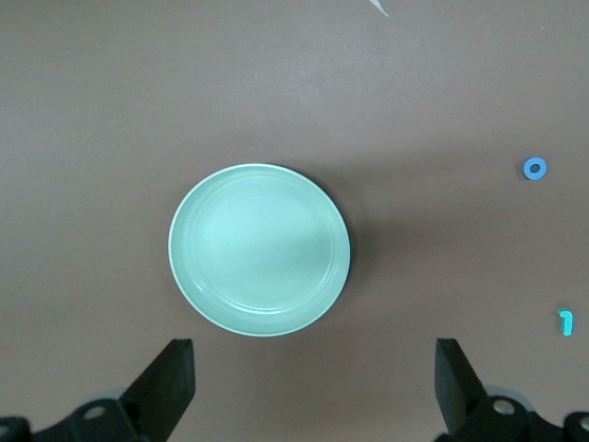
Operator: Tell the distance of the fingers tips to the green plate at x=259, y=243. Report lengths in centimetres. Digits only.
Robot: 31.4
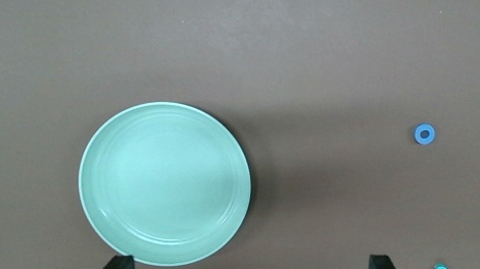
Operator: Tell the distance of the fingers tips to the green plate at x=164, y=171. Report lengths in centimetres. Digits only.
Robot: 33.9
